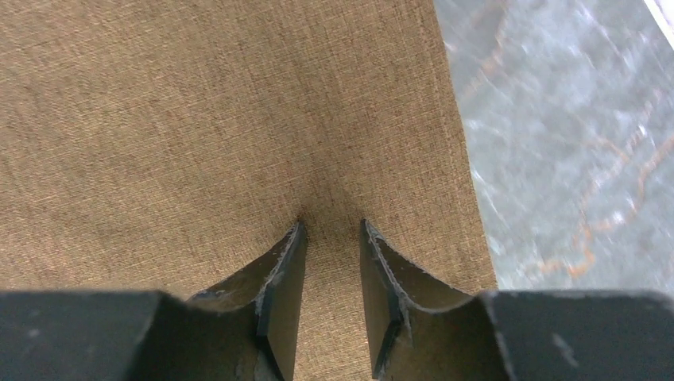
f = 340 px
closer to camera: the point at [213, 23] or the point at [468, 202]? Reply in plain English.
The point at [213, 23] is closest.
closer to camera: the point at [307, 271] or the point at [191, 93]? Reply in plain English.
The point at [191, 93] is closest.
how far away is the point at [307, 271] from the point at [239, 144]
Reply in plain English.
Roughly 6 centimetres.
For the log: distance between the point at [406, 185] and the point at [355, 105]? Reply in plain English.
The distance is about 4 centimetres.
Distance from the point at [191, 93] to the point at [213, 23]? Reply in plain English.
It comes to 3 centimetres.
Is the separation between the point at [355, 105] and the camera under 7 centimetres? (yes/no)
No.
